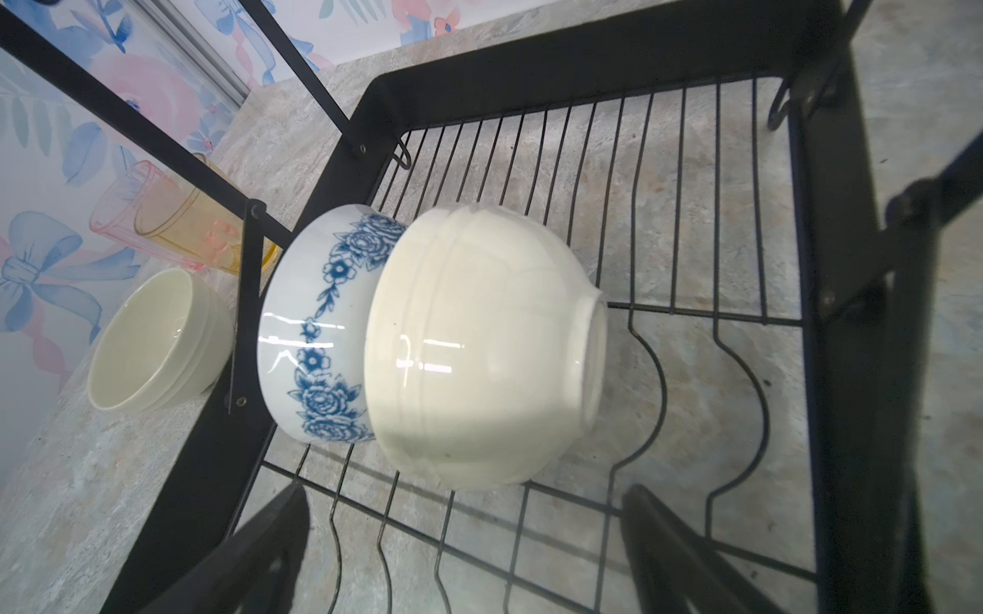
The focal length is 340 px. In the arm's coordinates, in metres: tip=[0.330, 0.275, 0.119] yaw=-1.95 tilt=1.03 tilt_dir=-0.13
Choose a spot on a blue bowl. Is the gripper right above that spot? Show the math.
Blue bowl: pixel (314, 329)
Spot straight below the gripper: (537, 508)
Error right in the image ≈ -0.053 m
Error up in the image ≈ 0.055 m
Image right, in the arm's axes = (cos(yaw), sin(yaw)) = (cos(-1.95), sin(-1.95)) = (-0.370, -0.929)
Image up, in the arm's axes = (-sin(yaw), cos(yaw)) = (0.929, -0.370)
Move = error right * image right + error up * image up = -0.053 * (-0.370, -0.929) + 0.055 * (0.929, -0.370) = (0.071, 0.029) m
Goal = tip + move = (0.330, 0.275) + (0.071, 0.029) = (0.401, 0.304) m
Distance to move = sqrt(0.071^2 + 0.029^2) = 0.077 m
Lined up (within 0.02 m)? 0.077 >= 0.02, so no
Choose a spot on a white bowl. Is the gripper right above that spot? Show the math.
White bowl: pixel (479, 346)
Spot straight below the gripper: (537, 508)
Error right in the image ≈ 0.011 m, ignoring height (the point only appears left of the landing spot because of the viewpoint)
Error up in the image ≈ 0.038 m
Image right, in the arm's axes = (cos(yaw), sin(yaw)) = (cos(-1.95), sin(-1.95)) = (-0.370, -0.929)
Image up, in the arm's axes = (-sin(yaw), cos(yaw)) = (0.929, -0.370)
Move = error right * image right + error up * image up = 0.011 * (-0.370, -0.929) + 0.038 * (0.929, -0.370) = (0.031, -0.024) m
Goal = tip + move = (0.330, 0.275) + (0.031, -0.024) = (0.361, 0.251) m
Distance to move = sqrt(0.031^2 + (-0.024)^2) = 0.039 m
Lined up (within 0.02 m)? 0.039 >= 0.02, so no
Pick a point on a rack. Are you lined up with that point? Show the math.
Rack: pixel (585, 58)
Spot straight below the gripper: (537, 508)
Error right in the image ≈ 0.073 m
Error up in the image ≈ 0.242 m
Image right, in the arm's axes = (cos(yaw), sin(yaw)) = (cos(-1.95), sin(-1.95)) = (-0.370, -0.929)
Image up, in the arm's axes = (-sin(yaw), cos(yaw)) = (0.929, -0.370)
Move = error right * image right + error up * image up = 0.073 * (-0.370, -0.929) + 0.242 * (0.929, -0.370) = (0.198, -0.157) m
Goal = tip + move = (0.330, 0.275) + (0.198, -0.157) = (0.528, 0.118) m
Distance to move = sqrt(0.198^2 + (-0.157)^2) = 0.253 m
Lined up (within 0.02 m)? 0.253 >= 0.02, so no
